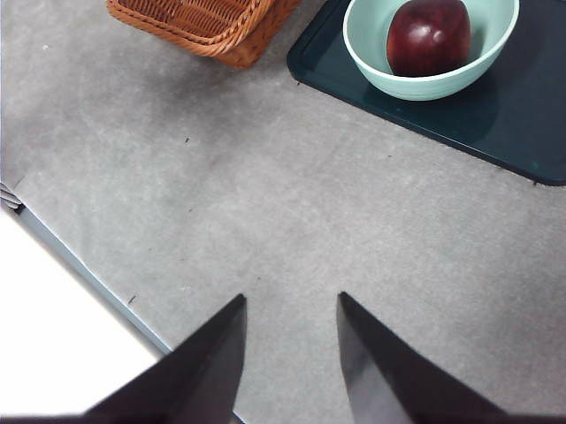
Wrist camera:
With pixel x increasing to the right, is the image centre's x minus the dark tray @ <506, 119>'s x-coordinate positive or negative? Negative
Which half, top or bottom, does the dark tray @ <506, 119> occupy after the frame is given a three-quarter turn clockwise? Top
